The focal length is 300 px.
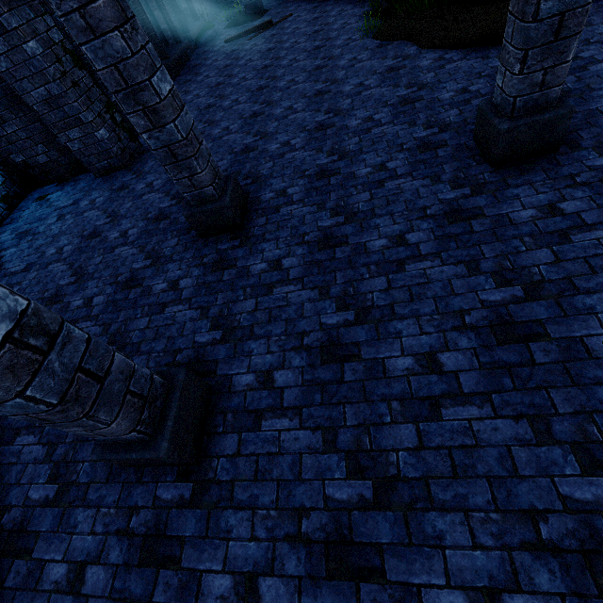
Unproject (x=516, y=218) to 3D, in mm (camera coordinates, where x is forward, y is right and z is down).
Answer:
(3148, 2248, -871)

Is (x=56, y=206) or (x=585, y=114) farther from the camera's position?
(x=56, y=206)

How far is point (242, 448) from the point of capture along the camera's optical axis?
2.61 metres

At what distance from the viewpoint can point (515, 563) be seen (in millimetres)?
1771

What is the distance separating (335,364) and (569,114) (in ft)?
11.7

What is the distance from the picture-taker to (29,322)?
64.1 inches

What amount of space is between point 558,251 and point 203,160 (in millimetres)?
3976

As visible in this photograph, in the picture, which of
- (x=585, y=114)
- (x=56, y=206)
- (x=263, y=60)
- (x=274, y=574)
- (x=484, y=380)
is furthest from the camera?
(x=263, y=60)

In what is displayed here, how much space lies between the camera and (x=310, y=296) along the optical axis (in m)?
3.36

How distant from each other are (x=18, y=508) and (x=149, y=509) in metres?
1.51

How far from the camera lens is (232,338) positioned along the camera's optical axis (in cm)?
334

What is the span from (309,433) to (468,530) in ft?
3.99

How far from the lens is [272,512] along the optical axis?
89.7 inches

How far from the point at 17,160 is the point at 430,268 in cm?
1007

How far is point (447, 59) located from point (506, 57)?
3266 mm

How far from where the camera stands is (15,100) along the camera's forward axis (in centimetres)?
646

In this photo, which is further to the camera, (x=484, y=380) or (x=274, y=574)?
(x=484, y=380)

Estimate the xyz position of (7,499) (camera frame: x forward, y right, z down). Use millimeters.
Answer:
(3004, -2934, 1976)

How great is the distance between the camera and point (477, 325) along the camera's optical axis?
263 centimetres

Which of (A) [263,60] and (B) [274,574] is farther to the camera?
(A) [263,60]

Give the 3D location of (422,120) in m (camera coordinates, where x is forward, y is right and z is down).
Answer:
(4.70, 1.89, -2.82)

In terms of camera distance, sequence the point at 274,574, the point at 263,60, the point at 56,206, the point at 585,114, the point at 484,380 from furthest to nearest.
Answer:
the point at 263,60 > the point at 56,206 > the point at 585,114 > the point at 484,380 > the point at 274,574

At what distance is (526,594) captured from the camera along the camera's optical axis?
1694 millimetres
